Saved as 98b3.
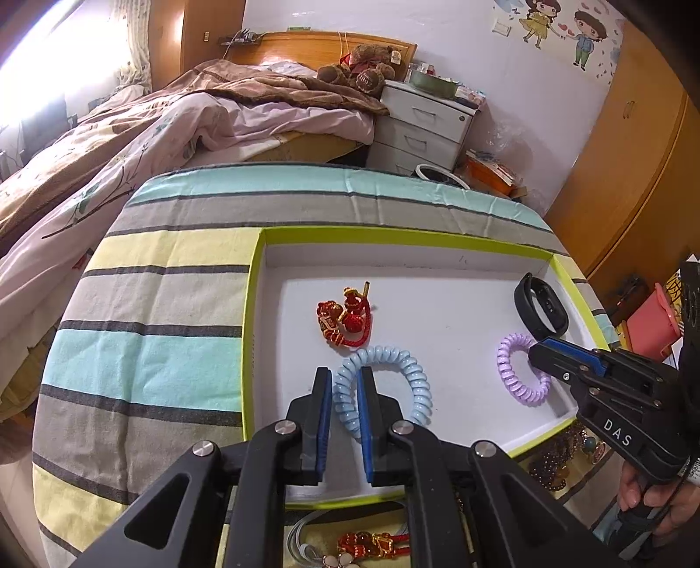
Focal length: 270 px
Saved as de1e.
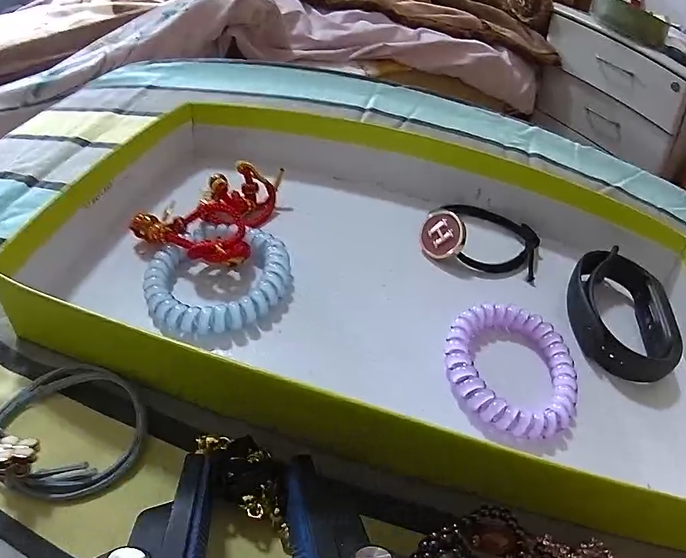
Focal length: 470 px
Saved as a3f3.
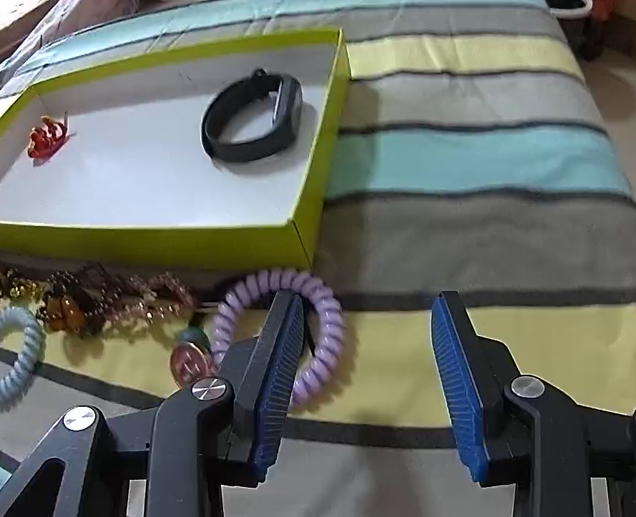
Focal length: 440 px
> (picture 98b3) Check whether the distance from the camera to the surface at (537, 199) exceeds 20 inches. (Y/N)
Y
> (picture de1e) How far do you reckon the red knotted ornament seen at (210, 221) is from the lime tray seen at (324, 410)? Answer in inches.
4.3
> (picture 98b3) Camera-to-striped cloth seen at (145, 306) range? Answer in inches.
5.6
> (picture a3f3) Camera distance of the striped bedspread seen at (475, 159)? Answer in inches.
7.7
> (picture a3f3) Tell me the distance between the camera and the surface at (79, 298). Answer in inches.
7.1
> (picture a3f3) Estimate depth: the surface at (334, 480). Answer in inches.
5.2
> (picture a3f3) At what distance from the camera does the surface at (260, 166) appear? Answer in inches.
8.7
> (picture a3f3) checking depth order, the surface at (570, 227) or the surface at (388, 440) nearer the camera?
surface at (388, 440)
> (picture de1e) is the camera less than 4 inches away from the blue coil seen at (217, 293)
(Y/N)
N
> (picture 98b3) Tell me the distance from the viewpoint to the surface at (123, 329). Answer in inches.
5.0
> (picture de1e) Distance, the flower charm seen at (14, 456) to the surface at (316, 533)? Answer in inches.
3.4
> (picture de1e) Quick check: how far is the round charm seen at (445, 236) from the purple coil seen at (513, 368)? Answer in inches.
2.4
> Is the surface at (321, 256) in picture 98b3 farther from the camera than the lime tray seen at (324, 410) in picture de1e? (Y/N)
Y
